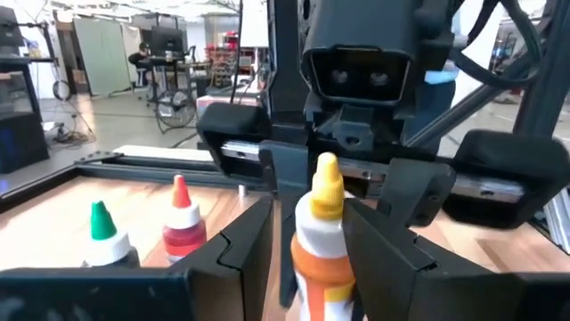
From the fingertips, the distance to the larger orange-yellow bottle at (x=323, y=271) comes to 2 cm.
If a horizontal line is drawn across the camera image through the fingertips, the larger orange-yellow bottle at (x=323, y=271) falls below it.
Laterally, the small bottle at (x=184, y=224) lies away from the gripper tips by 9 cm left.
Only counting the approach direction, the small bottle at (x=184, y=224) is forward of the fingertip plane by 10 cm.
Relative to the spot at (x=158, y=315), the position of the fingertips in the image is higher.
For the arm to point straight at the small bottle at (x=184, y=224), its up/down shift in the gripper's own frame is 7 cm down.
